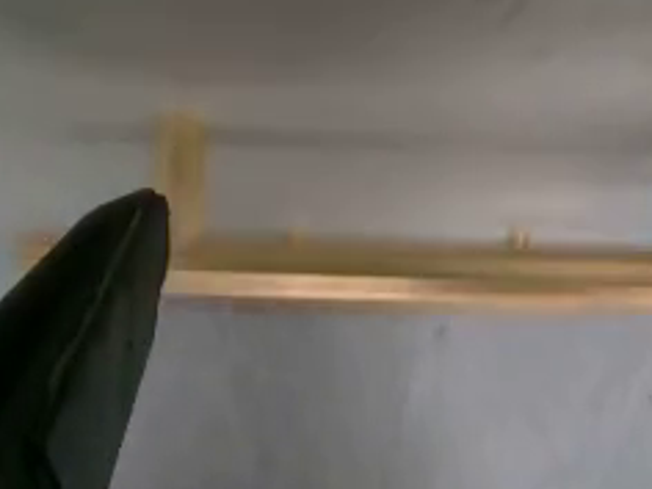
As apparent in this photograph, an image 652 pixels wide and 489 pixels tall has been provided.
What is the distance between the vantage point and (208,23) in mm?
163

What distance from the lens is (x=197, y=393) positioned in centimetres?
56.9

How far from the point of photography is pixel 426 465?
21.86 inches

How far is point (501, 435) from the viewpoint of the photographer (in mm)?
552

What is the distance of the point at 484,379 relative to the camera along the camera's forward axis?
0.55 m

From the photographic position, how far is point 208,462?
1.860 ft

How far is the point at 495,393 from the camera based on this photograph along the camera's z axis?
0.55m

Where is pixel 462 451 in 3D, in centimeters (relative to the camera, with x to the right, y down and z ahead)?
(8.5, 12.8, 55.4)

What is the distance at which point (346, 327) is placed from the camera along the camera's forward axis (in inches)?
22.07

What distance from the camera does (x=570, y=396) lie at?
0.55 metres

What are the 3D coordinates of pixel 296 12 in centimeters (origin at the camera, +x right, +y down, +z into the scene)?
(-0.5, -4.0, 15.6)
